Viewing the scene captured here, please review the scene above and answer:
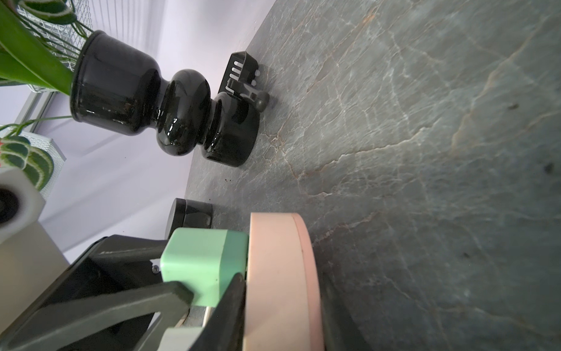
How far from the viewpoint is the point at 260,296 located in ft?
0.248

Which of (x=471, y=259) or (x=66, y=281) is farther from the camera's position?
(x=66, y=281)

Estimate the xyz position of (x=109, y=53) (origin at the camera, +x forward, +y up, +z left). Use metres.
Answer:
(0.195, 0.112, 0.168)

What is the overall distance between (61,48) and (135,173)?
0.478m

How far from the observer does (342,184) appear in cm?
13.7

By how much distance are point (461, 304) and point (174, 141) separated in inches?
10.29

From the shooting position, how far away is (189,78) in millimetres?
238

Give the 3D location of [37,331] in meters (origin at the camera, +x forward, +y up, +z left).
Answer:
(0.095, -0.067, 0.112)

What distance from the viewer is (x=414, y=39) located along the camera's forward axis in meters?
0.116

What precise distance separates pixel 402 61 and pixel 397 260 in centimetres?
10.3

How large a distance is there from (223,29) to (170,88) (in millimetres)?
267

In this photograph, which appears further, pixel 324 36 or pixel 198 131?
pixel 198 131

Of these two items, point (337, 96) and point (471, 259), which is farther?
point (337, 96)

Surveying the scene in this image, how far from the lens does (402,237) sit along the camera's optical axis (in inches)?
3.95

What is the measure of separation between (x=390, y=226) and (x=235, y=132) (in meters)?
0.205

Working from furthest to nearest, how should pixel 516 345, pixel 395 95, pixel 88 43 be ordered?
pixel 88 43, pixel 395 95, pixel 516 345

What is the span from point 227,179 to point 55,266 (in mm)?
213

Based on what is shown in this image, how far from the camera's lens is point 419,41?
11.4 cm

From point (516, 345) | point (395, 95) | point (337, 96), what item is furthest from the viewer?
point (337, 96)

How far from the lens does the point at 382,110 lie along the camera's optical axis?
0.124 meters

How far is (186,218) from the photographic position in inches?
13.02

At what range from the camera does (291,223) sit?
0.330ft

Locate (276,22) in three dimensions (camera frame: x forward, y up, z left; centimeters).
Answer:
(30.5, 21.6, 0.6)
